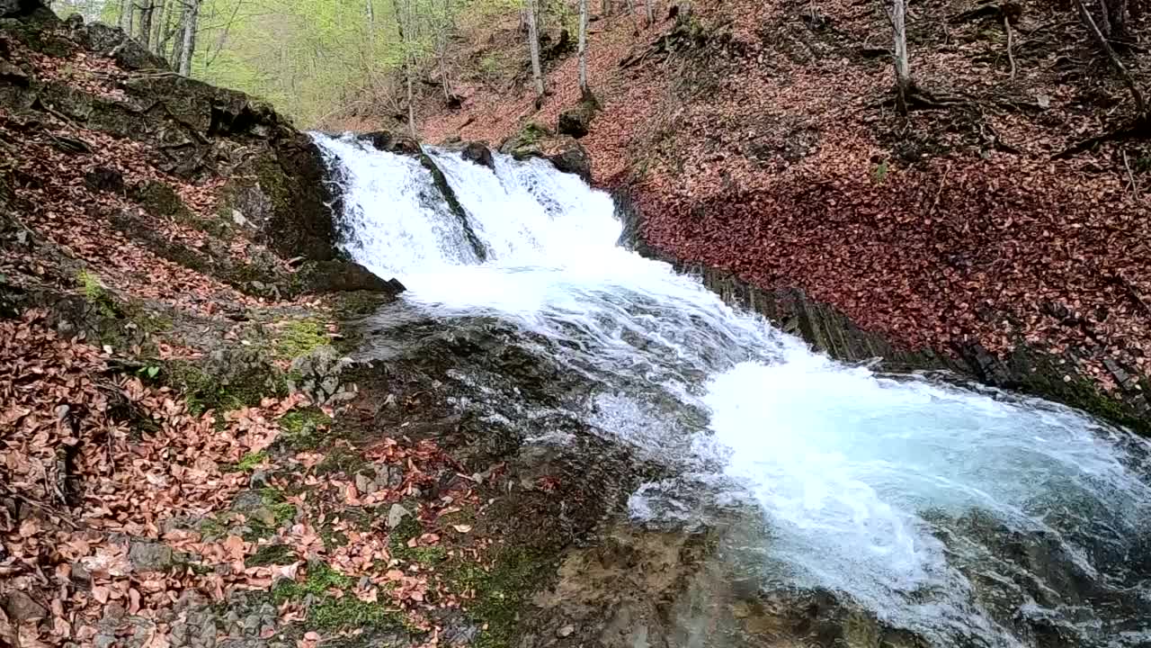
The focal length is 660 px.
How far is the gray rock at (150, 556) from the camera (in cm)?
423.4
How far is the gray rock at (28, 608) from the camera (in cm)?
341.6
